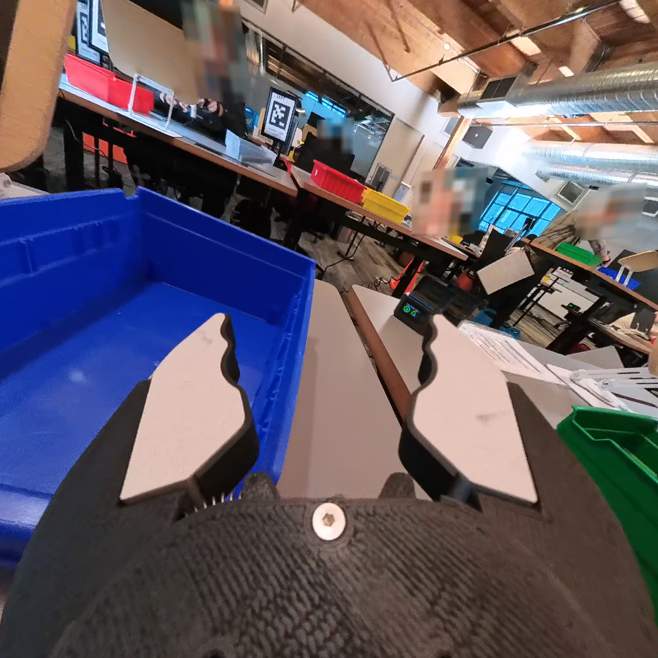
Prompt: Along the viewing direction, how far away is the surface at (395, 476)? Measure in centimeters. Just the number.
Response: 6.1

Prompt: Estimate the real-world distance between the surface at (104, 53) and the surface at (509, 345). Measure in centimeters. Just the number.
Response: 268.0

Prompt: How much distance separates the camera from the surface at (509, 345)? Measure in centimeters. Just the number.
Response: 72.6

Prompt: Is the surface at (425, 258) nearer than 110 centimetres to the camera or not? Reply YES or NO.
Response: NO

